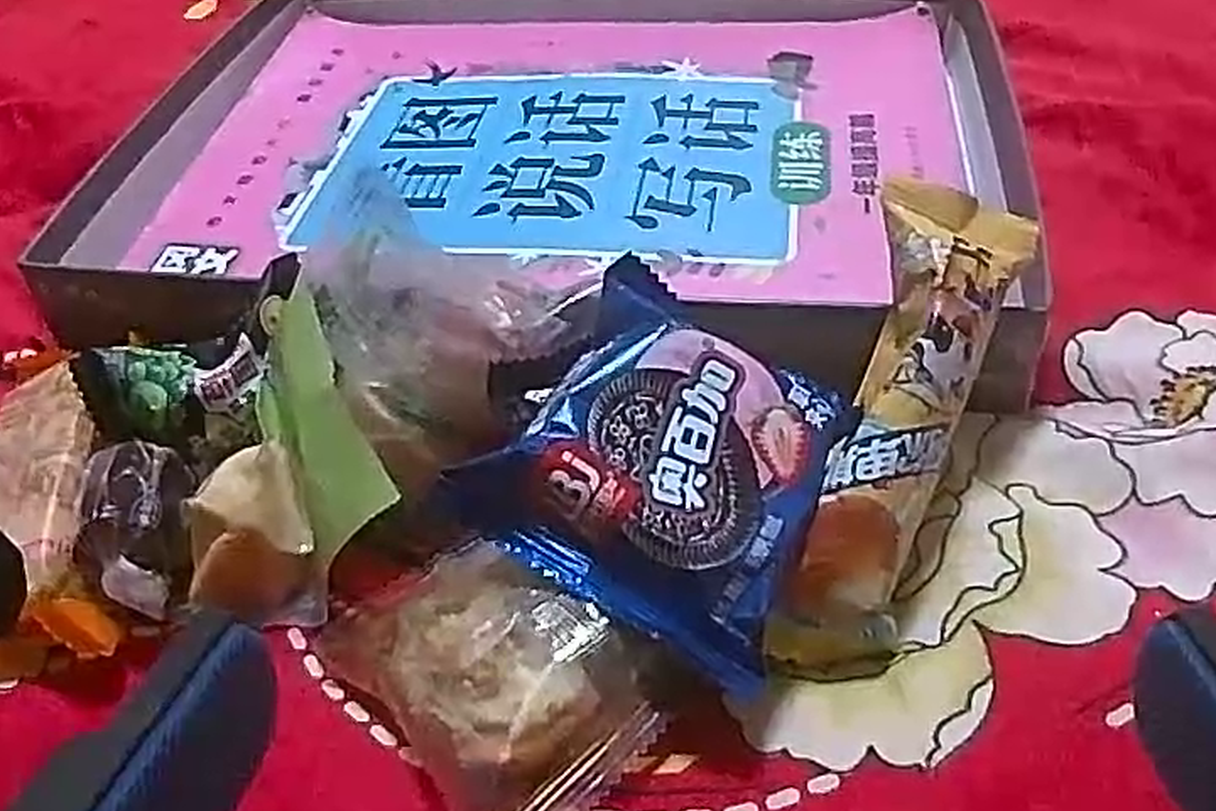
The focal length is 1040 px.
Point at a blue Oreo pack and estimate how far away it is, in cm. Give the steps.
Position in the image: (661, 482)
Endpoints: (591, 599), (757, 361)
Span in the image = √((757 − 591)² + (599 − 361)²) = 290 px
Actual span ≈ 5.9 cm
Depth = focal length × actual span / span in the image = 1040 × 5.9 / 290 = 21.2 cm
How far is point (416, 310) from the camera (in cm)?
21.8
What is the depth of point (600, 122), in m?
0.372
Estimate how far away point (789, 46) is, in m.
0.414
